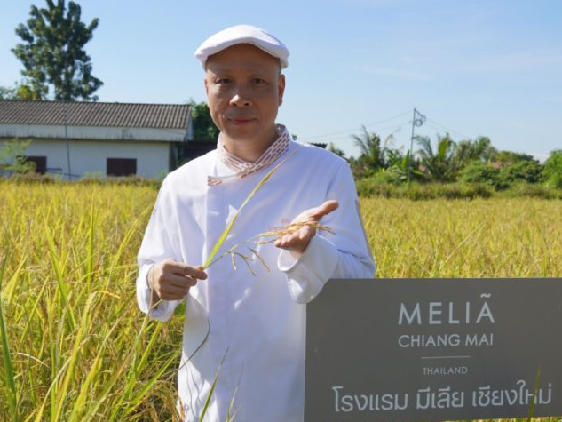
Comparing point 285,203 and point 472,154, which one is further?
point 472,154

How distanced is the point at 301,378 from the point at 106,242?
6.56 ft

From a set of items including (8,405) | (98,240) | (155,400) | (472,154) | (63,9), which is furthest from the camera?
(63,9)

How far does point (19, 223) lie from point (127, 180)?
1260 centimetres

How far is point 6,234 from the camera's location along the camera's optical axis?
3.07 meters

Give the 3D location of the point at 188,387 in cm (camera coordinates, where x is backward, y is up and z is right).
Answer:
(-125, -36, -19)

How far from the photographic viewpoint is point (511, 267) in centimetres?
297

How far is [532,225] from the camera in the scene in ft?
17.9

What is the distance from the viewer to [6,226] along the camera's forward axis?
3327 mm

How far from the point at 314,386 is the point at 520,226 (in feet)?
16.1

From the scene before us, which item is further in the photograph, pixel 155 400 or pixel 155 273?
pixel 155 400

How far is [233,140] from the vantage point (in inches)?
48.6

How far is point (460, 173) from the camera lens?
21.2 m

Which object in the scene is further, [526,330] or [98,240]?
[98,240]

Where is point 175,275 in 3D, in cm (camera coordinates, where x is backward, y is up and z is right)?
(-105, -11, -18)

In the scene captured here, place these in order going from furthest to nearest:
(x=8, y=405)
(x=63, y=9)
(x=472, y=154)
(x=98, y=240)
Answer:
1. (x=63, y=9)
2. (x=472, y=154)
3. (x=98, y=240)
4. (x=8, y=405)

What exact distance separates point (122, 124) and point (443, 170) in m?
12.4

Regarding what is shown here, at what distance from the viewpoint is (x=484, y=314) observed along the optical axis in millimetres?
1162

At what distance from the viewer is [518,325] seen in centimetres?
118

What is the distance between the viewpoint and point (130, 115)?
25.8 metres

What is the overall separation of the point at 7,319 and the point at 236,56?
90 cm

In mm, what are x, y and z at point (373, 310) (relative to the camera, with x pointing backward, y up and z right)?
(-1131, -182, 169)

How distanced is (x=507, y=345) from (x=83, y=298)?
126cm
